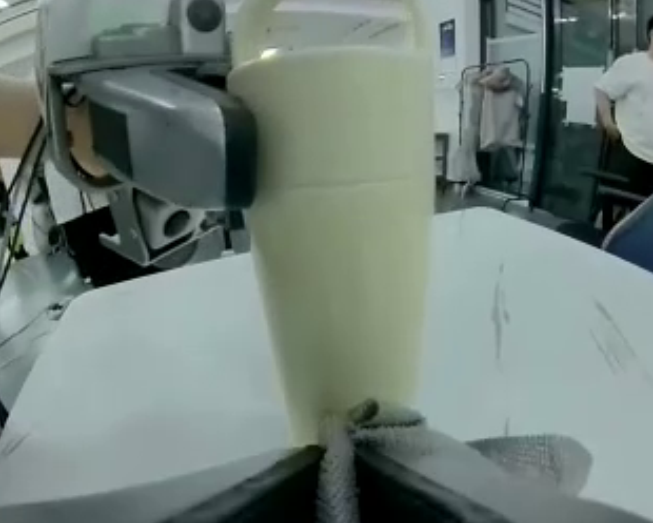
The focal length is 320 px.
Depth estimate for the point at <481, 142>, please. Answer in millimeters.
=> 3202 mm.
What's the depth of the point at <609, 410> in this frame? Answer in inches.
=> Somewhere near 6.3 in.
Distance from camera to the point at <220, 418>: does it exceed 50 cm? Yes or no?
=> No
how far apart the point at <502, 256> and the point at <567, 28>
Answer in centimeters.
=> Estimated: 363.1 cm.
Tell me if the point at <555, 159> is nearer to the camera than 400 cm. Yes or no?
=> Yes
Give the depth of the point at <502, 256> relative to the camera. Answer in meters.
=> Somewhere near 0.390 m.
